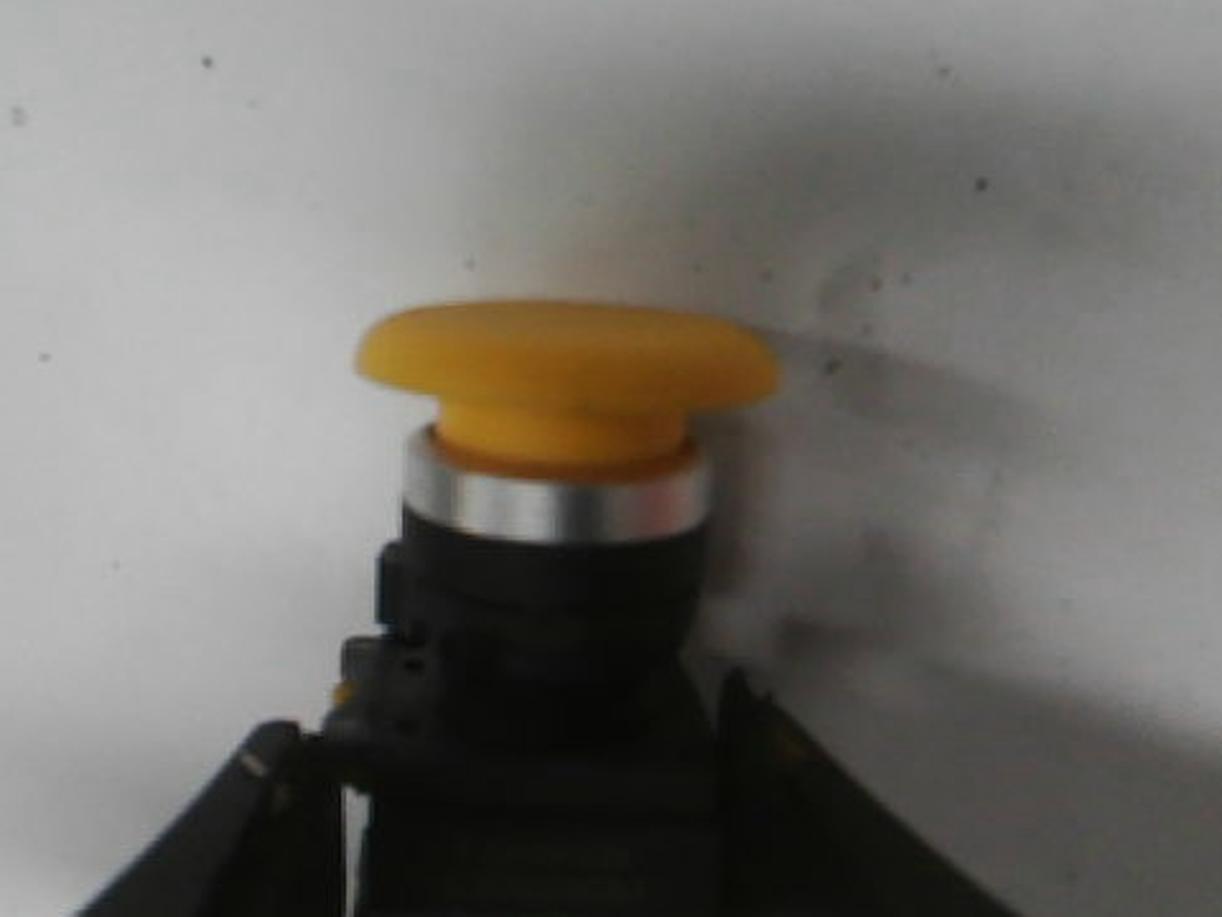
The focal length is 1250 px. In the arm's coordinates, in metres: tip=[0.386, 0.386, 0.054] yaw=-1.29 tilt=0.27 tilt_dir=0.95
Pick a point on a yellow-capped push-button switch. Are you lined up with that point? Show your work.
Yellow-capped push-button switch: pixel (553, 388)
Spot straight below the gripper: (530, 811)
Offset right in the image ~ 0.004 m
Offset up in the image ~ 0.039 m
Image right, in the arm's axes = (cos(yaw), sin(yaw)) = (cos(-1.29), sin(-1.29)) = (0.277, -0.961)
Image up, in the arm's axes = (-sin(yaw), cos(yaw)) = (0.961, 0.277)
Move = offset right * image right + offset up * image up = 0.004 * (0.277, -0.961) + 0.039 * (0.961, 0.277) = (0.039, 0.007) m
New position = tip + move = (0.386, 0.386) + (0.039, 0.007) = (0.425, 0.393) m
Length of the move = sqrt(0.039**2 + 0.007**2) = 0.040 m
Lined up (within 0.02 m)? 0.040 >= 0.02, so no
